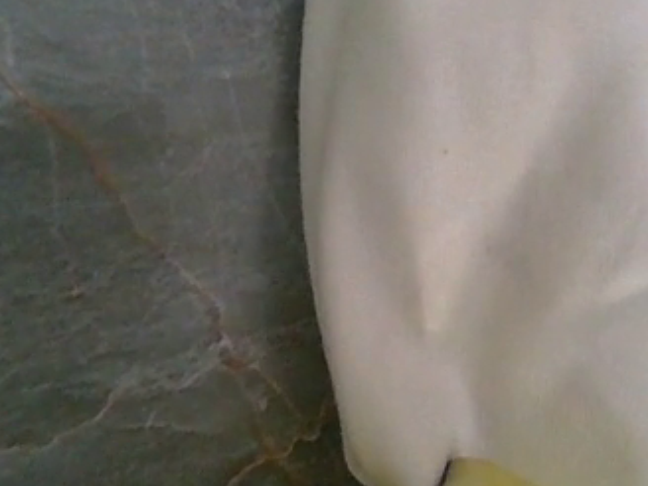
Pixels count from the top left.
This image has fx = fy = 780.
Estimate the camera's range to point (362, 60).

Its depth is about 9.1 cm.

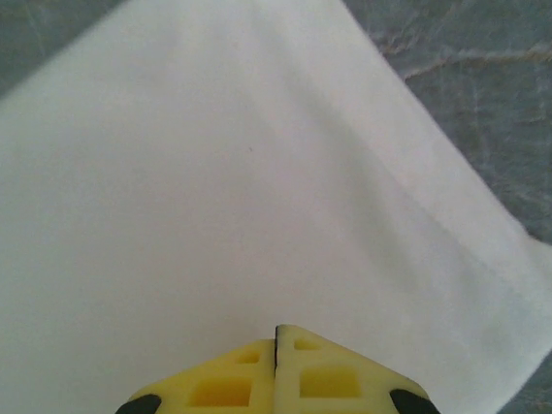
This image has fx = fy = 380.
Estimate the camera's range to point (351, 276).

Its depth is about 11.6 cm.

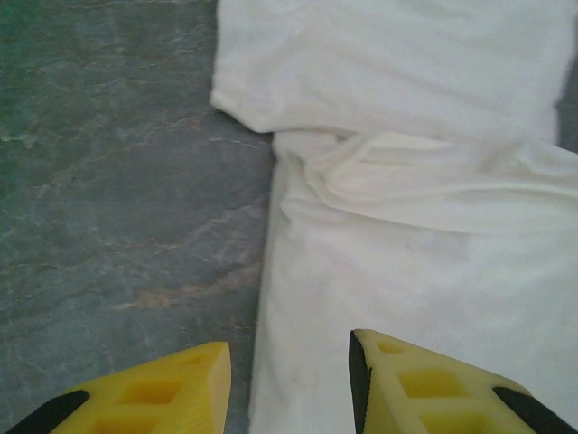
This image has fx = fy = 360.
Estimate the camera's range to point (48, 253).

Its depth is about 20.7 cm.

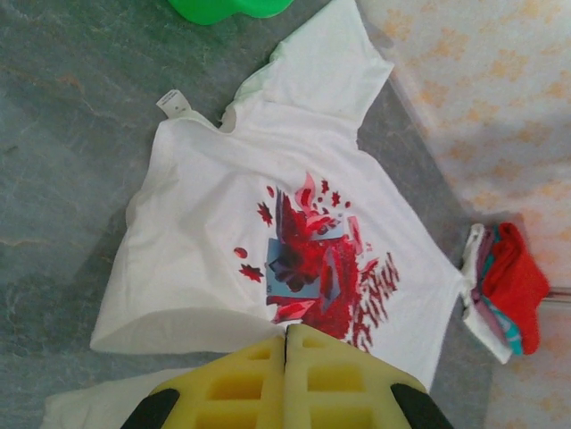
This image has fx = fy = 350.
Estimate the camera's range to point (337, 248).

Its depth is about 46.6 cm.

